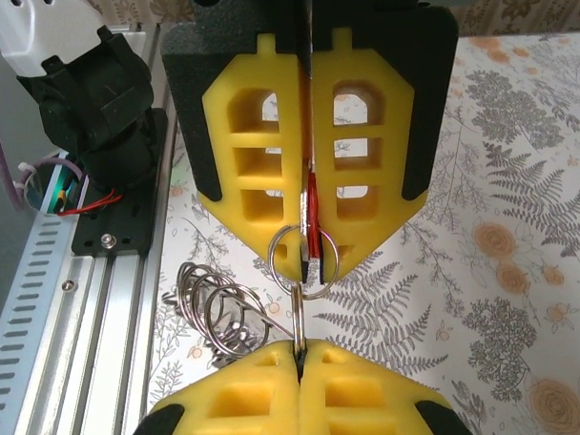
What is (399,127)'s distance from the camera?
75mm

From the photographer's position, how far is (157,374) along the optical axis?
0.291 m

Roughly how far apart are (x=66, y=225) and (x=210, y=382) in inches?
14.34

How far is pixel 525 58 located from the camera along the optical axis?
1.753 ft

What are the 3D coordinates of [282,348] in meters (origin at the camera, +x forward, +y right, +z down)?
(0.084, -0.002, 0.030)

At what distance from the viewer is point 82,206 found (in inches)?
14.68

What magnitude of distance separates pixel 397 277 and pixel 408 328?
0.156 ft

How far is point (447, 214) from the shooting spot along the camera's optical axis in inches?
14.84

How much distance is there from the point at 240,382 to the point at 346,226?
4.3 cm

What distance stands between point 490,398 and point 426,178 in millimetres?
276

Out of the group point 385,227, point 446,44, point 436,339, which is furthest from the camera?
point 436,339

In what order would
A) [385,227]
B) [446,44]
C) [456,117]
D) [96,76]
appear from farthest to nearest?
1. [456,117]
2. [96,76]
3. [385,227]
4. [446,44]

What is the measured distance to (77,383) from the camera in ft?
0.943

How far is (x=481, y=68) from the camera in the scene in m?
0.520

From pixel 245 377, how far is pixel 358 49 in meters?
0.065

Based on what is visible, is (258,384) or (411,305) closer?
(258,384)

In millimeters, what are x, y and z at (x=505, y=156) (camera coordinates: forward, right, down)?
(422, 247, -70)

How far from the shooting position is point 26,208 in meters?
0.381

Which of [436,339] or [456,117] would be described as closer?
[436,339]

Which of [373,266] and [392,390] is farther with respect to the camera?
[373,266]

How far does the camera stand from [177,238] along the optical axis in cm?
36.1

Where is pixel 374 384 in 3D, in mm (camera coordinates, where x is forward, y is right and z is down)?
(70, 16, 32)
